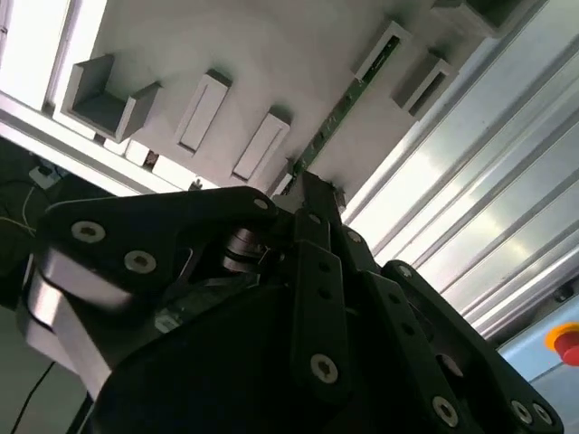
Between the spot at pixel column 262, row 124 and the spot at pixel column 556, row 206, which is at greater depth?
Answer: I think the spot at pixel column 556, row 206.
I'd like to know the distance between the spot at pixel column 556, row 206 and the spot at pixel column 437, row 33. Use centimetres.
Answer: About 17.6 centimeters.
Tell me the distance between the camera and the spot at pixel column 227, row 133. Use centimetres.
Answer: 25.5 centimeters.
For this image, determine the depth of the spot at pixel column 128, row 20. Use centimetres.
Answer: About 22.1 centimeters.
